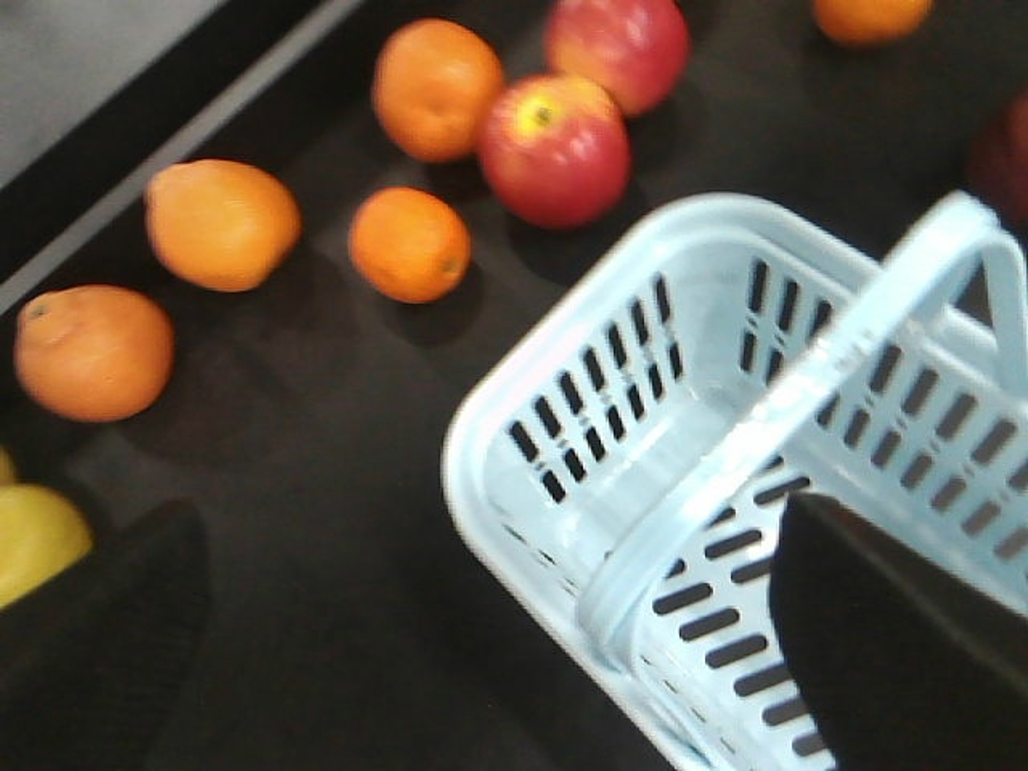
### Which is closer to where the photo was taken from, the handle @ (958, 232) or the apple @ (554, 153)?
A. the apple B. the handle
B

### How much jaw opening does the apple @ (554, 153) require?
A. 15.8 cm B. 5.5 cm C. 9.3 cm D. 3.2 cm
C

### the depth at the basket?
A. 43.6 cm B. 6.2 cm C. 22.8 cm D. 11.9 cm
A

